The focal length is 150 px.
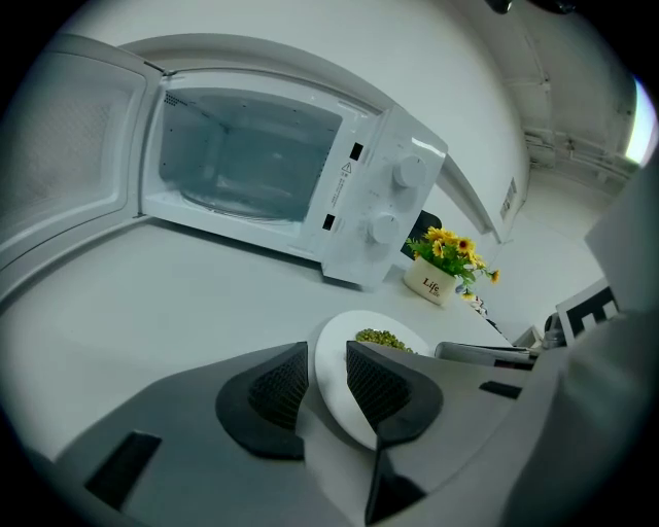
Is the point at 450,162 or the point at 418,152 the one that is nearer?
the point at 418,152

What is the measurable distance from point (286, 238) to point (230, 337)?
0.150 meters

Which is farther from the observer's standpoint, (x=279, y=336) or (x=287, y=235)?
(x=287, y=235)

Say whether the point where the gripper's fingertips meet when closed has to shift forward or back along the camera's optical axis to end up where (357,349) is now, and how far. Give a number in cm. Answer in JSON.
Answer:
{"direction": "back", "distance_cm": 1.8}

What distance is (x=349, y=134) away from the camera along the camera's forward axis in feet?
0.532

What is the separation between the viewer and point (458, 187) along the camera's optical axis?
1074mm

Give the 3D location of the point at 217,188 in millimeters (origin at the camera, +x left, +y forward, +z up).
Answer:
(297, 337, 205)

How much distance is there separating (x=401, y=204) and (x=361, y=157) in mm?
78

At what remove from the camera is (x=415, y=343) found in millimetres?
148

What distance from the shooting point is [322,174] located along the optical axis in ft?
0.610

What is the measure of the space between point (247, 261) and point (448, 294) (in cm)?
42.4

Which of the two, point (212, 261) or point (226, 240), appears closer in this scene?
point (212, 261)

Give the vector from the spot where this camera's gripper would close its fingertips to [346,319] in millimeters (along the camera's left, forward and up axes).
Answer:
(-9, 37, 0)

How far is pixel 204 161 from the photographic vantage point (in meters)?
0.290

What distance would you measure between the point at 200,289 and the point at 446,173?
5.186ft

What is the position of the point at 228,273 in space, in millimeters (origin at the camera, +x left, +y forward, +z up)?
(127, 175, -10)

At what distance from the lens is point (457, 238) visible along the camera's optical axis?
0.859ft

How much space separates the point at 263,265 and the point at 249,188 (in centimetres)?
31.0

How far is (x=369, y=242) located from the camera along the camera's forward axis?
0.202 meters

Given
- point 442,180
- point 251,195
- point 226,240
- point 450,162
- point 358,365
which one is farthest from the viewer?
point 442,180

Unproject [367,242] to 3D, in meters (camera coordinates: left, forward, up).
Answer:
(-0.050, 0.202, 0.031)

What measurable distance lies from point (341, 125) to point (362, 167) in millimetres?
65

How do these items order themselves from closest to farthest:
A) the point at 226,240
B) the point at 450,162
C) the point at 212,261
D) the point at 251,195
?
the point at 212,261
the point at 226,240
the point at 251,195
the point at 450,162

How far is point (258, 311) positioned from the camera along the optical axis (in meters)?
0.150

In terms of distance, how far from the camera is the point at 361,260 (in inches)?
8.47

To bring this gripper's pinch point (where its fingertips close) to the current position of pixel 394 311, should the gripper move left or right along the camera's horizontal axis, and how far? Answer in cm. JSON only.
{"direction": "right", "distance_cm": 10.0}

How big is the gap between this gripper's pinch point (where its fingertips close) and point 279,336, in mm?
63
